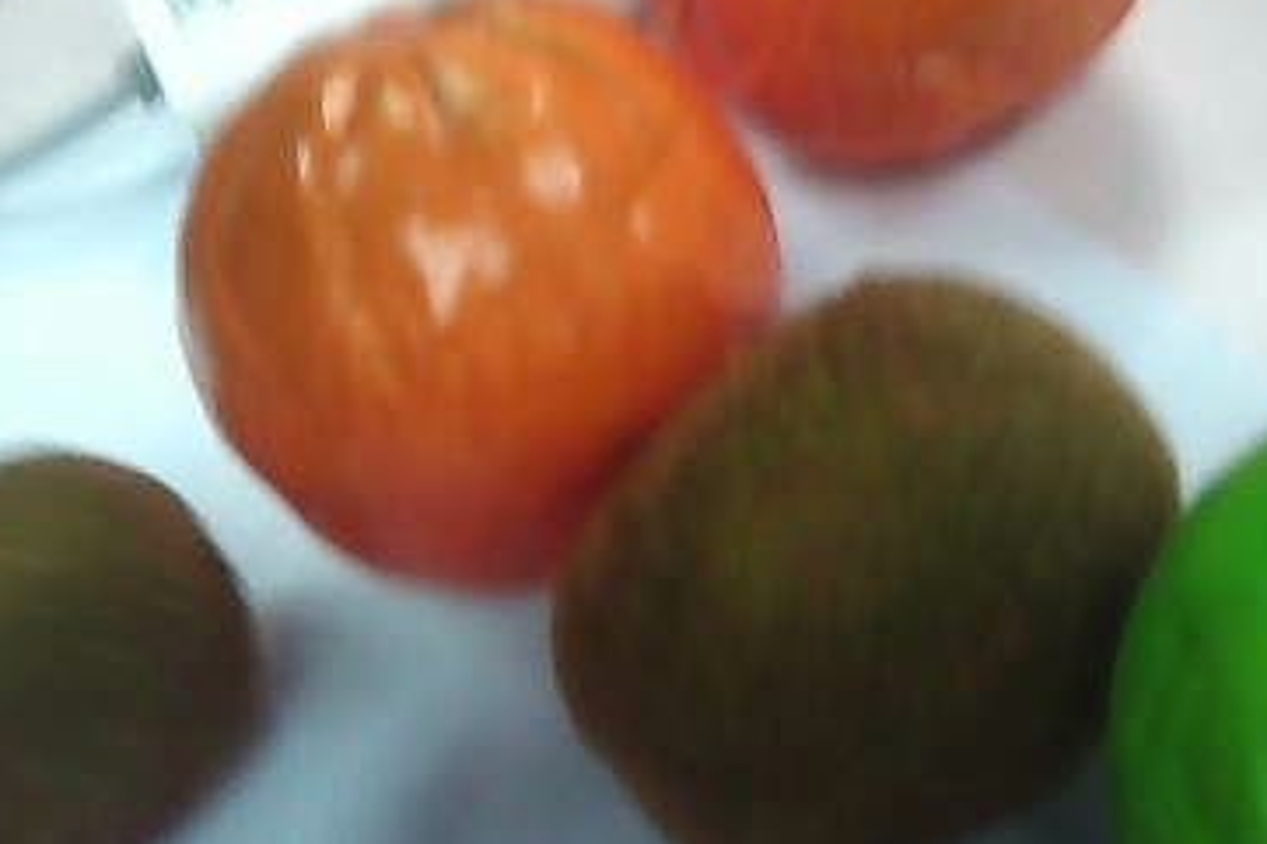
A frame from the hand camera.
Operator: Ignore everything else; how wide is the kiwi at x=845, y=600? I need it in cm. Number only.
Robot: 6.7
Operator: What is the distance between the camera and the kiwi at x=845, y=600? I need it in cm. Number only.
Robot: 15.4
